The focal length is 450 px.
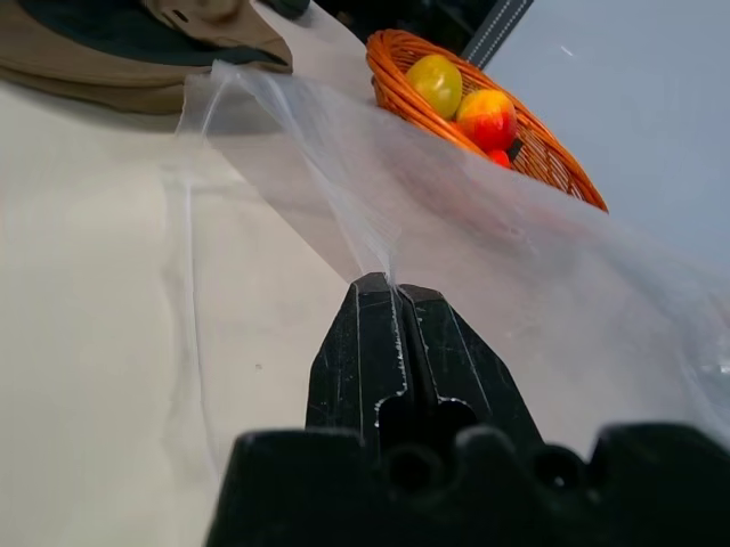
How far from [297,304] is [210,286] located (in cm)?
4.3

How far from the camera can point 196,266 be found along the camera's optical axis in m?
0.212

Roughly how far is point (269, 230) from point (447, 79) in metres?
0.283

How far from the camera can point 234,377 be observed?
7.18 inches

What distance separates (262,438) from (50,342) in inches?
5.37

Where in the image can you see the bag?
(513,250)

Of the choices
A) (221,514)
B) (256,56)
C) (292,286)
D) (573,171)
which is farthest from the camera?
(573,171)

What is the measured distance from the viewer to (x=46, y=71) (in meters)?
0.231

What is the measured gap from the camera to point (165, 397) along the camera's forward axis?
165 mm

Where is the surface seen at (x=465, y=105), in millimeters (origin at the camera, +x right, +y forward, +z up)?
(108, 457, 170)

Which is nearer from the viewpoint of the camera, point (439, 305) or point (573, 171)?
point (439, 305)

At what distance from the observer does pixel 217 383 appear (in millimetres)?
177

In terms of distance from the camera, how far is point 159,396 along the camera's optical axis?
16.4 cm

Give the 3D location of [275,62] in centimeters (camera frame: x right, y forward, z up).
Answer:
(-6.1, 32.1, 15.1)

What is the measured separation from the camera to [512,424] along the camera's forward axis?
0.210ft

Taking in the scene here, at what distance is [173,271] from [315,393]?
0.518ft

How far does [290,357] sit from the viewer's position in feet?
0.663

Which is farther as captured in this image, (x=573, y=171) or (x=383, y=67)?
(x=573, y=171)
